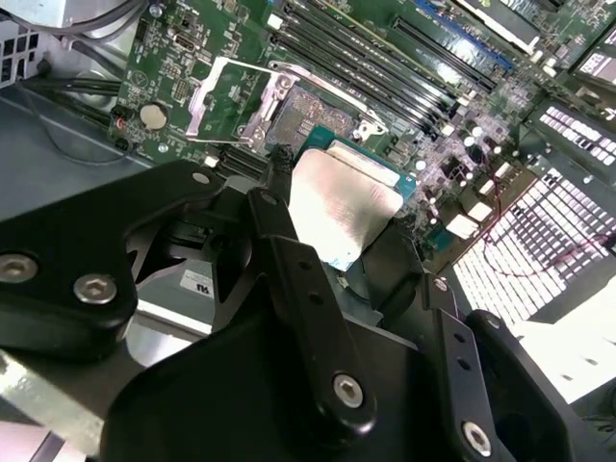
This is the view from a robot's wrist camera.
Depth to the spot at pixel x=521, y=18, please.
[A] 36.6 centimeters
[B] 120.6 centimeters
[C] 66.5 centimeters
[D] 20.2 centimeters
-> D
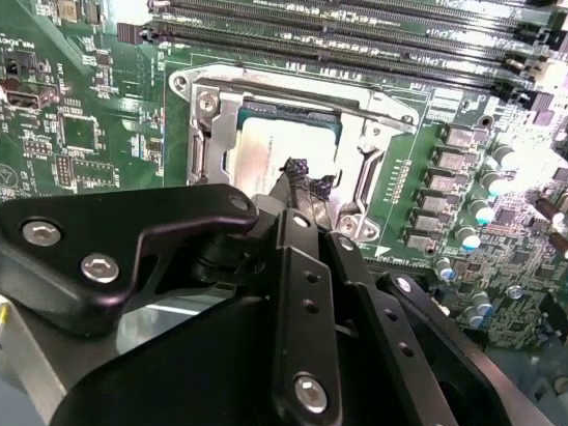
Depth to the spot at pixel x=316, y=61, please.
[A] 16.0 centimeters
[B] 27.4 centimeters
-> A
